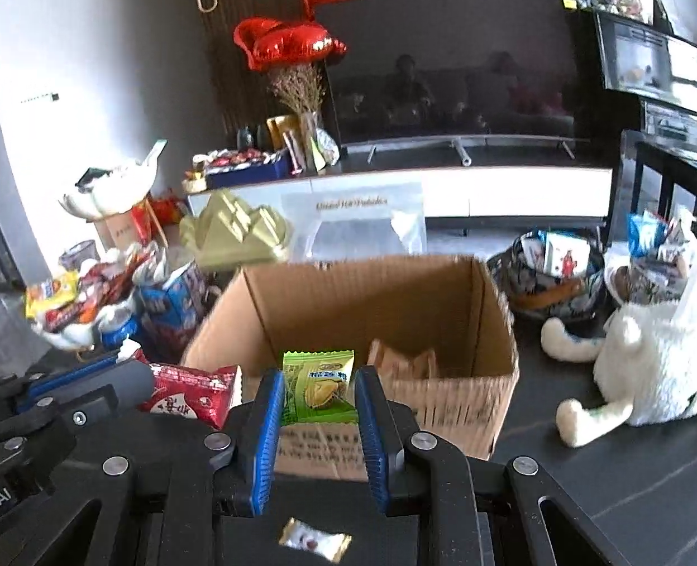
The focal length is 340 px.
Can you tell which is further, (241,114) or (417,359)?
(241,114)

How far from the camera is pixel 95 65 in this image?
5.488ft

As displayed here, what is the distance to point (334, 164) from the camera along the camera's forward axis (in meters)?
1.513

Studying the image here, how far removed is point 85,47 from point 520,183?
9.666ft

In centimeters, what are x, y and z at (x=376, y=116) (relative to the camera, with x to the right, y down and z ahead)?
(14.0, -77.1, 147.1)

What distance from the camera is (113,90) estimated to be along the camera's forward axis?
1.915 metres

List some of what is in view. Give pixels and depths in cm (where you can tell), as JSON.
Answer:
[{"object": "white plush toy", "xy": [660, 357]}, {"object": "box", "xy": [454, 324], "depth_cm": 34.3}, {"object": "green snack packet", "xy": [318, 385], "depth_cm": 12.3}]

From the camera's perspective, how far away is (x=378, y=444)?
7.8cm

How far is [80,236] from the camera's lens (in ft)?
6.032

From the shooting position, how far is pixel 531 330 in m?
0.419

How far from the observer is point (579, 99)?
1200 mm

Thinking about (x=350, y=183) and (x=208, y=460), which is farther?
(x=350, y=183)

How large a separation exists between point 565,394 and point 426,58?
1.469m

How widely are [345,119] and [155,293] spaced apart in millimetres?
1376

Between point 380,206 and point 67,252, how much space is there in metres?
2.250

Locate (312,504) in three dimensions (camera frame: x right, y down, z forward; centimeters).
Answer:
(-2.9, 20.4, 26.9)

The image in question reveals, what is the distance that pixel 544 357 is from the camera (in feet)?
1.229

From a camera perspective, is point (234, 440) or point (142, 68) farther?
point (142, 68)
